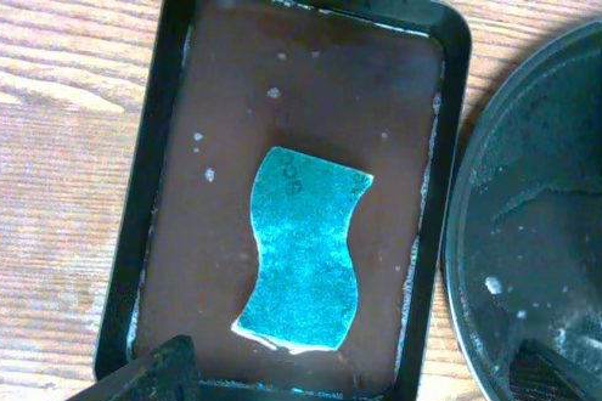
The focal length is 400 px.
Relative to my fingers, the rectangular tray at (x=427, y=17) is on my right.
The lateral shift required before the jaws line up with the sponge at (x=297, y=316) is 3.8 cm left.
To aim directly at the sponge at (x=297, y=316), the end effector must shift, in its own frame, down.
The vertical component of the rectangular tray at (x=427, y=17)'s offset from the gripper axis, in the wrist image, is 7.8 cm up.
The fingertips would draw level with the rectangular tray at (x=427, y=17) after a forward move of 22.2 cm.
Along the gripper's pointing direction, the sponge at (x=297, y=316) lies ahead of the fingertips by 13.5 cm.
